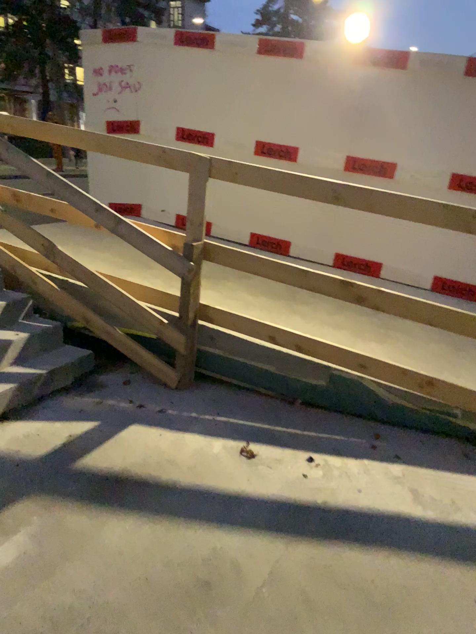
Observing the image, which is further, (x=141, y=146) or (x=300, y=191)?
(x=141, y=146)

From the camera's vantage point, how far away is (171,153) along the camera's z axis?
3.27m

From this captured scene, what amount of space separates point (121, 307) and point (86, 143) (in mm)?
1110

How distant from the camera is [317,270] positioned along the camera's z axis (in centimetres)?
309

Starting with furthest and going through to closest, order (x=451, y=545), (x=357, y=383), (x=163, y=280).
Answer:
(x=163, y=280) > (x=357, y=383) > (x=451, y=545)

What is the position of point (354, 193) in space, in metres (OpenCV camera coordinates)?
(0.64, -0.63, 2.84)

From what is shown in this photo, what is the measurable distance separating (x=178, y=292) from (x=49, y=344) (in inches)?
41.4

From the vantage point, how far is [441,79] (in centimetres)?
470

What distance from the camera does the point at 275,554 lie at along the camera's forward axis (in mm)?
2072

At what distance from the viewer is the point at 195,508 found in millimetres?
2361

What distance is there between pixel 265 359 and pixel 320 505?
1.17m

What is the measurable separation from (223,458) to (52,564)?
100 cm

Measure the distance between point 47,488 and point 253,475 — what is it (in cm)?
99

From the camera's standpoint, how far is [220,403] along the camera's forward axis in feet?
10.8

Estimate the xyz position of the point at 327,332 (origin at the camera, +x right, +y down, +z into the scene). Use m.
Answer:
(0.64, 0.16, 3.72)

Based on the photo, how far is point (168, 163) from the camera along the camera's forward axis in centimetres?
327

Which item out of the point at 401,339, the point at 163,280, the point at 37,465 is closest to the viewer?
the point at 37,465

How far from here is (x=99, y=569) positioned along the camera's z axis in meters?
2.00

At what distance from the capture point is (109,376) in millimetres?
3746

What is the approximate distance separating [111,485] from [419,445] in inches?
64.6

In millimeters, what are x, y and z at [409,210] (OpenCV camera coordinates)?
(908, -526, 2768)

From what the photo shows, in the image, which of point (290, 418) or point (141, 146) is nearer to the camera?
point (290, 418)

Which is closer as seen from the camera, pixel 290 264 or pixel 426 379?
pixel 426 379
